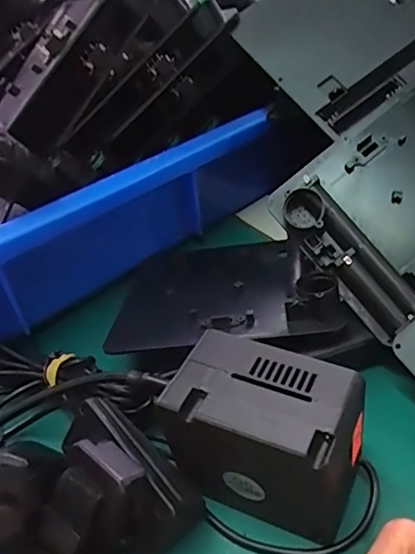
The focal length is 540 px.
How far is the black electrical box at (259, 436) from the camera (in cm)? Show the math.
Endpoints: (154, 403), (358, 467)
True size ~ 9.3 cm
Size in pixels = sqrt((358 - 154)**2 + (467 - 403)**2) = 214 px
Distance = focal length * true size / size in pixels = 540 * 9.3 / 214 = 23.5 cm
